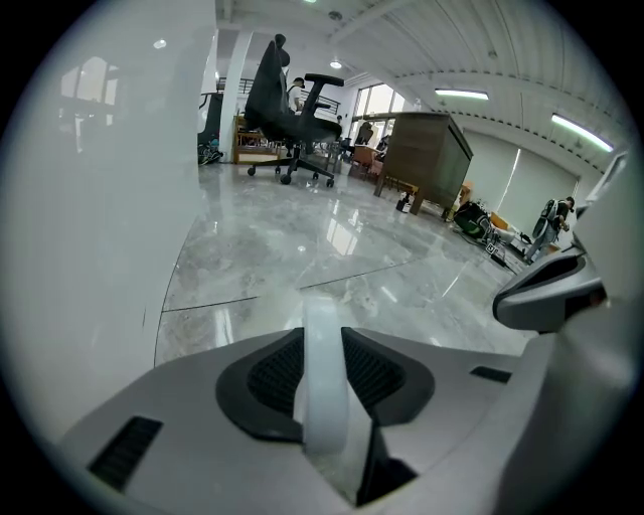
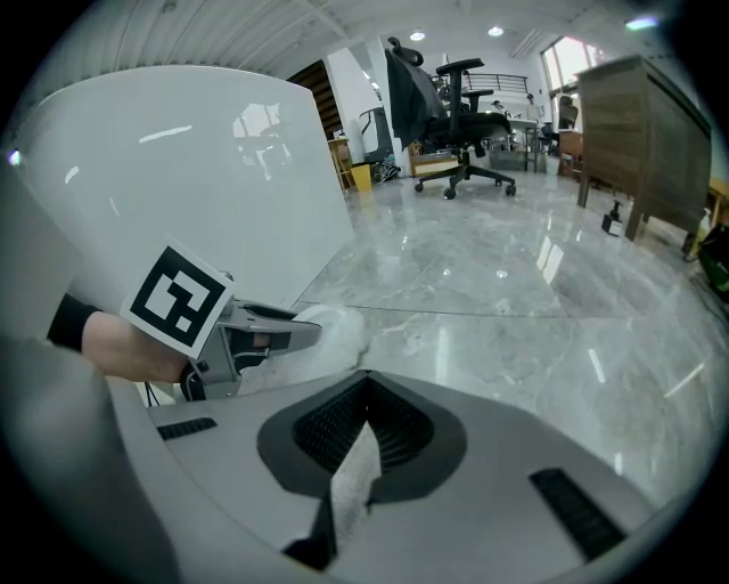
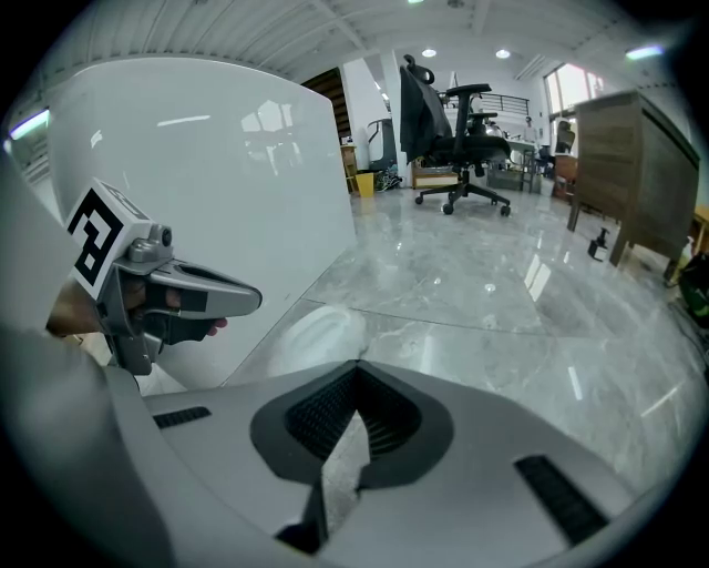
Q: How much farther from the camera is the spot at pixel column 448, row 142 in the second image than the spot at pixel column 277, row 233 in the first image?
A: 43.9 cm
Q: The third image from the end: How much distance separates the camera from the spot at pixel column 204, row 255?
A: 24.0 cm
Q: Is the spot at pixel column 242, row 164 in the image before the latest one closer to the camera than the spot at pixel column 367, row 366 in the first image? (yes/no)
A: No
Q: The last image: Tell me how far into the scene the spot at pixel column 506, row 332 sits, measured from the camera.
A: 23.7 cm
